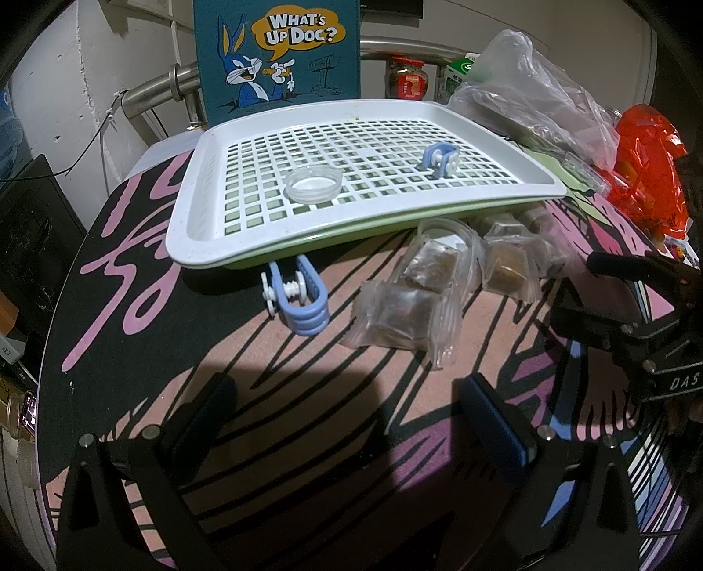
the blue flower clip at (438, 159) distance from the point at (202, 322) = 21.3 cm.
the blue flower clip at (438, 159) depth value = 19.8 cm.
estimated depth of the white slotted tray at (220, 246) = 11.5 cm.
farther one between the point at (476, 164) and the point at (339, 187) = The point at (476, 164).
